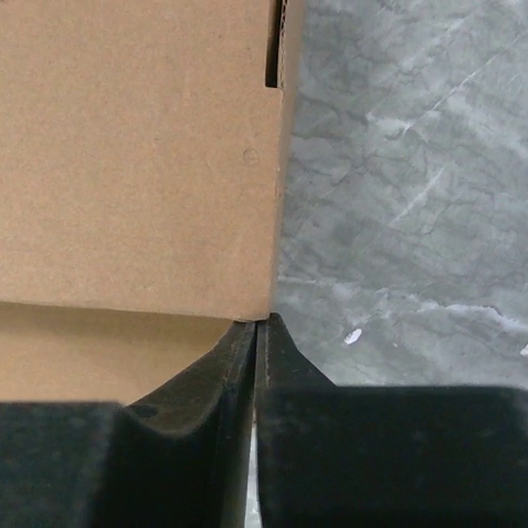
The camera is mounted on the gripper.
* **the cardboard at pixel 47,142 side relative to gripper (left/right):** Left.
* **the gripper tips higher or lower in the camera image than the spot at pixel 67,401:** Higher.
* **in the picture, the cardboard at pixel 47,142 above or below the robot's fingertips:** Above.
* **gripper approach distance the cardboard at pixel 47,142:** 18 millimeters.
